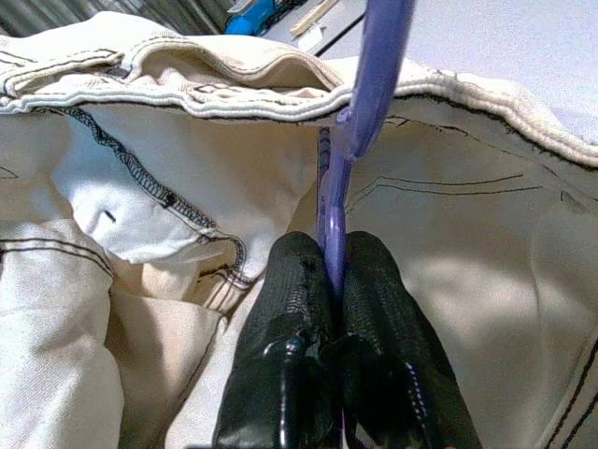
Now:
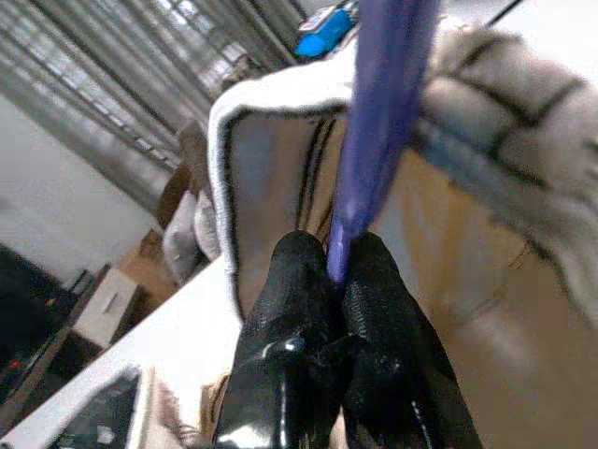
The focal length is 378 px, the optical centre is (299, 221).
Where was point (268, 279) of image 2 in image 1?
on the gripper
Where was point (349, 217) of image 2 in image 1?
moved
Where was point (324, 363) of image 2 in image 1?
on the gripper
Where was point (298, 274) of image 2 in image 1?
on the gripper
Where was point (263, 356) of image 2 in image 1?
on the gripper
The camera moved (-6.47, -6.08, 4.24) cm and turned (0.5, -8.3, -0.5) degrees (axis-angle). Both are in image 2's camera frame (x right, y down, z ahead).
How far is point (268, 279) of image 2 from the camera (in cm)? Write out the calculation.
Match in image 1: it moves with the camera, so can't triangulate
Depth by eye ≈ 7.4 cm
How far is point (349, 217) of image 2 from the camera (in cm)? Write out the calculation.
Match in image 1: it moved, so can't triangulate
Depth by eye ≈ 7.1 cm
